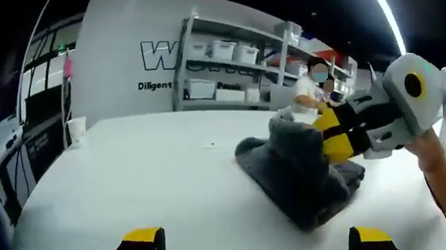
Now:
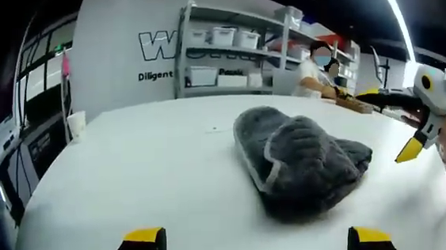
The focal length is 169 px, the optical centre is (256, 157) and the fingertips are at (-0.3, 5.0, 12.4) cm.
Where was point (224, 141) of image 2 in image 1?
[222, 154]
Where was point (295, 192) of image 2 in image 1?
[291, 203]
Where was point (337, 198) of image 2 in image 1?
[329, 215]
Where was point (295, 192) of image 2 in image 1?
[292, 203]
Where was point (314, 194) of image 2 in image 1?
[309, 206]
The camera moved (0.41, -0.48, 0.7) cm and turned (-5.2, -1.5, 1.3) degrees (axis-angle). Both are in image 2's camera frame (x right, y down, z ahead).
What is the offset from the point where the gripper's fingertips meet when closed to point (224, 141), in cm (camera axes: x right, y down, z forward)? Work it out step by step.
Same point in image 1: (222, 154)
Lens distortion: small
Corrected for the turn = (222, 154) rotated by (5.2, 1.5, -1.3) degrees = (226, 139)
Parallax in x = 226 - 224 = 2 px, too small to triangulate
Depth by eye ~ 35.0 cm
Right of the camera = (x - centre x) * depth / focal length = (224 - 256) * 35.0 / 169 = -6.6 cm
Down from the camera = (y - centre y) * depth / focal length = (141 - 157) * 35.0 / 169 = -3.3 cm
Offset = (right, down, depth) - fingertips = (-6.6, -3.3, 35.0) - (-0.3, 5.0, 12.4) = (-6.3, -8.3, 22.6) cm
Between the fingers? no
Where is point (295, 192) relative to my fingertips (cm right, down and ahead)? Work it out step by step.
Same point in image 1: (291, 203)
Lens distortion: small
Corrected for the turn = (291, 203) rotated by (5.2, 1.5, -1.3) degrees = (296, 186)
Parallax in y = 186 - 192 = -6 px, too small to triangulate
Depth by eye ~ 17.4 cm
Right of the camera ~ 4.2 cm
Down from the camera ~ 3.8 cm
Offset = (right, down, depth) - fingertips = (4.2, 3.8, 17.4) - (-0.3, 5.0, 12.4) = (4.5, -1.2, 5.0) cm
Between the fingers? no
